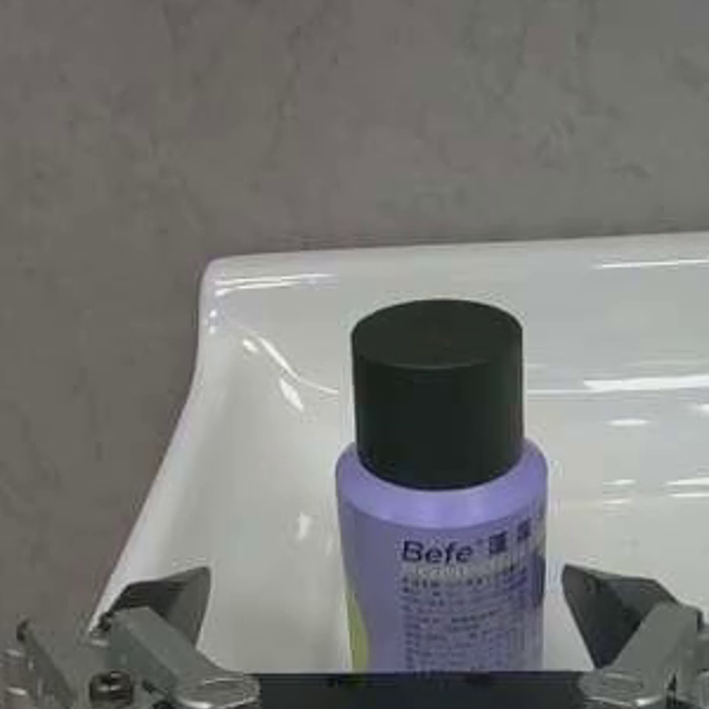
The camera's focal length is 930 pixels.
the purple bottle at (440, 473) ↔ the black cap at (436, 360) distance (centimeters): 2
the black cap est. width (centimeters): 3
